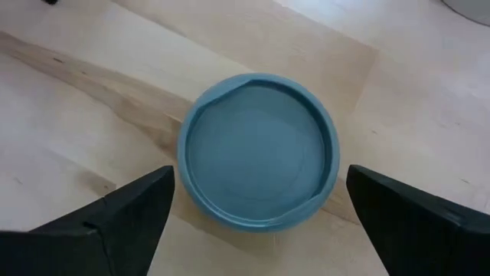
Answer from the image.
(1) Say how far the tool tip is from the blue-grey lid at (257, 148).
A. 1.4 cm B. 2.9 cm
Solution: A
